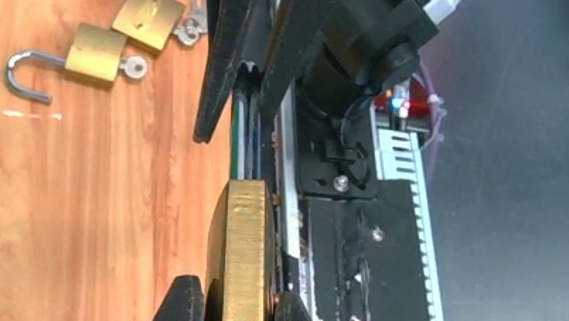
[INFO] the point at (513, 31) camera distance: 0.669 metres
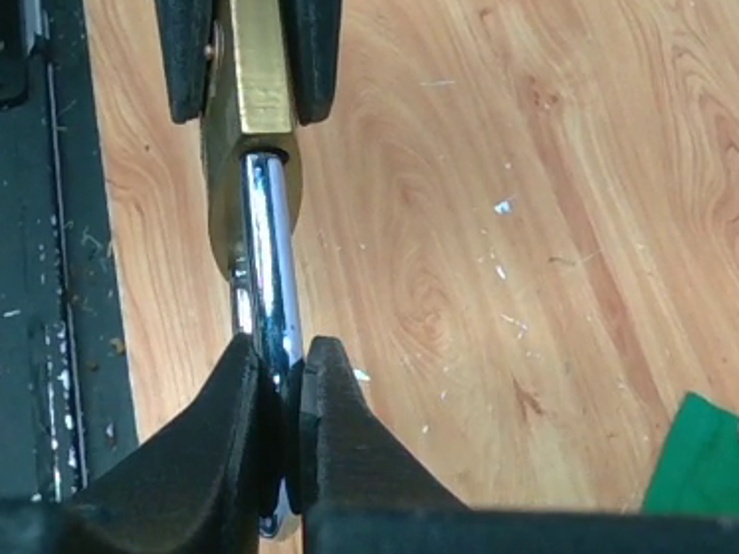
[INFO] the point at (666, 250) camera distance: 0.494 metres
